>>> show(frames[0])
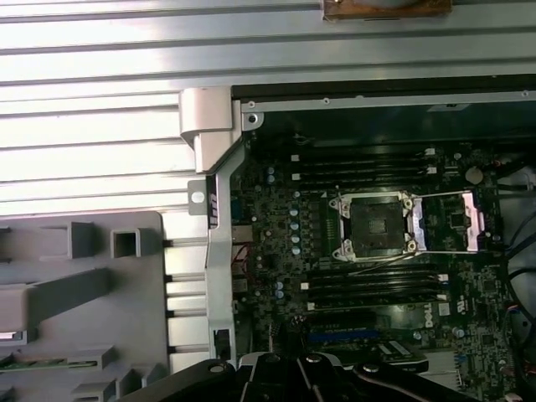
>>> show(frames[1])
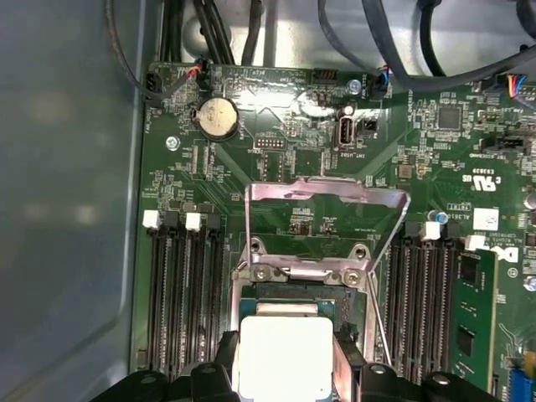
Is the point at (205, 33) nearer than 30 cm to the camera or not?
Yes.
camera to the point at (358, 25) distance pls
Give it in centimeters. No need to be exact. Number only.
19
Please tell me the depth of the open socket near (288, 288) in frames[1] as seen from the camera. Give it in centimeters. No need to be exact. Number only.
16
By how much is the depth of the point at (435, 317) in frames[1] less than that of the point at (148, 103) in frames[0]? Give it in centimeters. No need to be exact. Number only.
22
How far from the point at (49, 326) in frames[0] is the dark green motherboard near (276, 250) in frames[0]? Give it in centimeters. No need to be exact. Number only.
27
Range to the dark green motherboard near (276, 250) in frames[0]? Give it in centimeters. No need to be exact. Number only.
36
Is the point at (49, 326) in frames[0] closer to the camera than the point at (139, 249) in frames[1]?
No.
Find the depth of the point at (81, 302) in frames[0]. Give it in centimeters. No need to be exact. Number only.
32
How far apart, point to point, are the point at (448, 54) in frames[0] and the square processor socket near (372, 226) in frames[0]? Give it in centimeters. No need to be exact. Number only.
24
